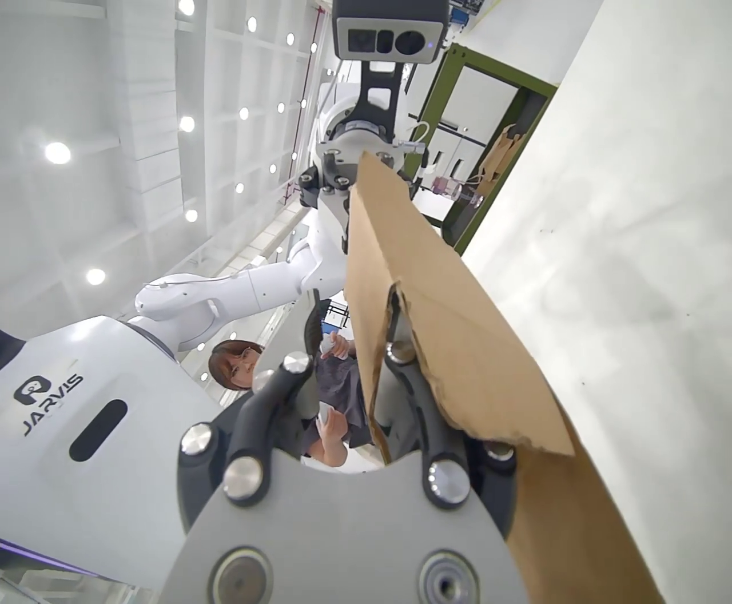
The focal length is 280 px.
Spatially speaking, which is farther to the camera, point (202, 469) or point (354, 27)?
point (354, 27)

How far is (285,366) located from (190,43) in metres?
5.79

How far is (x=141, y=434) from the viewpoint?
29.3cm

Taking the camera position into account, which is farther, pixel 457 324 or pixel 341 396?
pixel 341 396

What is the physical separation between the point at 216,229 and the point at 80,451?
6.19m

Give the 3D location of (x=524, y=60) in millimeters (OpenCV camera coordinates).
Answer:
(1207, -1638, 1790)

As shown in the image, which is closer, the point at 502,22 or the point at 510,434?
the point at 510,434

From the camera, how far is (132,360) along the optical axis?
327 millimetres

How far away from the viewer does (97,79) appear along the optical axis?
2.98 meters

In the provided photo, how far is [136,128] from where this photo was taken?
3.62 metres

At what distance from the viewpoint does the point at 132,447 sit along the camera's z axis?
281 millimetres

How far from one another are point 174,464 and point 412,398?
0.37 meters

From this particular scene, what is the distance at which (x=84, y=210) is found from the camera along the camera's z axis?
345.3 cm

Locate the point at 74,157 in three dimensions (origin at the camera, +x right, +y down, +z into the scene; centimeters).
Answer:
(-353.1, -164.2, 307.9)

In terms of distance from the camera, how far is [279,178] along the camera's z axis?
6940 millimetres

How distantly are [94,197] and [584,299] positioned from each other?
5208 mm

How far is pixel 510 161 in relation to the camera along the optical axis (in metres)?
0.81
